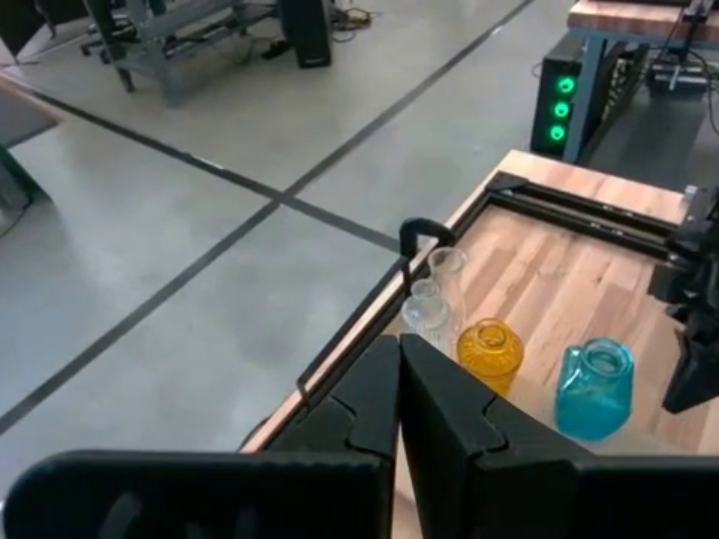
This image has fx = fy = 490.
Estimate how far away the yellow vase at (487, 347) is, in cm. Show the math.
Physical size: about 6.8 cm
Edge pixels: (464, 330), (516, 369)
Size in the image = sqrt((516 - 464)^2 + (369 - 330)^2) = 65 px
Distance from the camera = focal length * physical size / size in the image = 490 * 6.8 / 65 = 51.3 cm
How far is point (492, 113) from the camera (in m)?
2.879
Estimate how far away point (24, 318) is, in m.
2.045
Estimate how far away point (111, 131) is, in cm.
320.8
